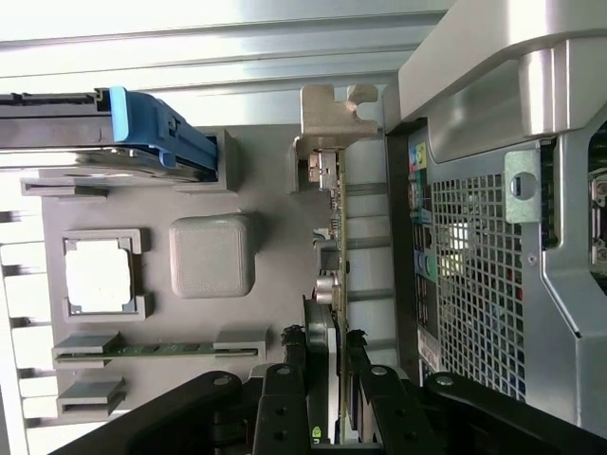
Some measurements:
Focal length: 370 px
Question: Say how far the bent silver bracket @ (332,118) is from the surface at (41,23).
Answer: 26.2 centimetres

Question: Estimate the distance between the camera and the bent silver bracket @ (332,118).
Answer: 13.0 centimetres

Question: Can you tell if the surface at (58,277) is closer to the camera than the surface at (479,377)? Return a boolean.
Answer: false

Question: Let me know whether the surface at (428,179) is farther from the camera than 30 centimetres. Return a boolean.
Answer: false

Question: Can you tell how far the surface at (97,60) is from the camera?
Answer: 26.6 centimetres

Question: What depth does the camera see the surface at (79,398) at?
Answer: 25.5 centimetres

